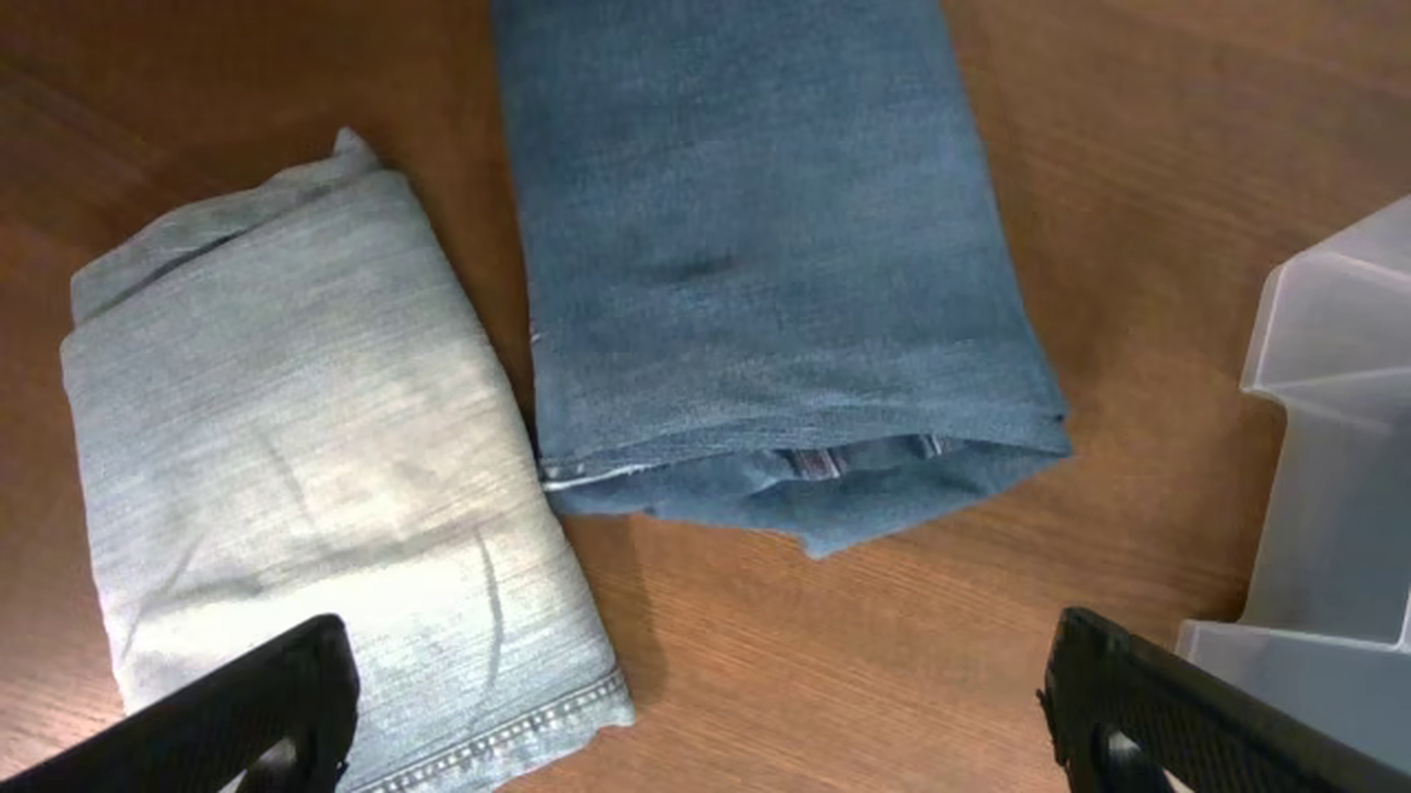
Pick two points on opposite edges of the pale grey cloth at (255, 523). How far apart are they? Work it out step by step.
Physical size ~ 16.4 cm
Opposite edges: (98, 585), (519, 420)
Size in pixels = sqrt((519 - 98)**2 + (585 - 420)**2) = 452 px
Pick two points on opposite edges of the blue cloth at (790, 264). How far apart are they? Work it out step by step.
Physical size ~ 18.3 cm
Opposite edges: (531, 291), (1004, 242)
Size in pixels = sqrt((1004 - 531)**2 + (291 - 242)**2) = 476 px
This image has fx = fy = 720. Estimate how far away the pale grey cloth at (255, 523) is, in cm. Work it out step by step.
Distance from the camera = focal length * physical size / size in pixels = 720 * 16.4 / 452 = 26.1 cm
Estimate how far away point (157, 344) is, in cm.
26.6
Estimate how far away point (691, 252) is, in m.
0.261
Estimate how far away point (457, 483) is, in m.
0.272
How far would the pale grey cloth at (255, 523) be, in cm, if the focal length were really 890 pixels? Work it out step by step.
Distance from the camera = focal length * physical size / size in pixels = 890 * 16.4 / 452 = 32.3 cm
